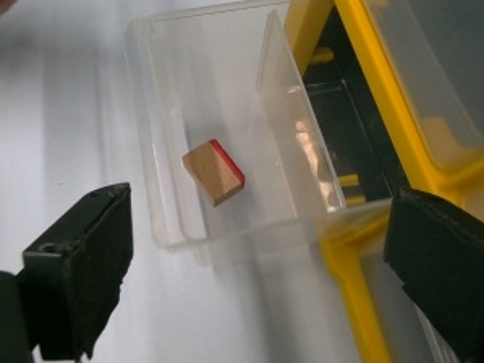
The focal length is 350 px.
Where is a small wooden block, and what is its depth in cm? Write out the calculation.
Pixel: (211, 167)
Edge pixels: (197, 148), (231, 195)
Apparent size = sqrt((231 - 197)^2 + (195 - 148)^2) = 58 px
Real size: about 3.7 cm
Distance from the camera = focal length * real size / apparent size = 350 * 3.7 / 58 = 22.3 cm
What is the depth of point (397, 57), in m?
0.144
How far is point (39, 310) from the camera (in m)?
0.066
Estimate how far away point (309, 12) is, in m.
0.193
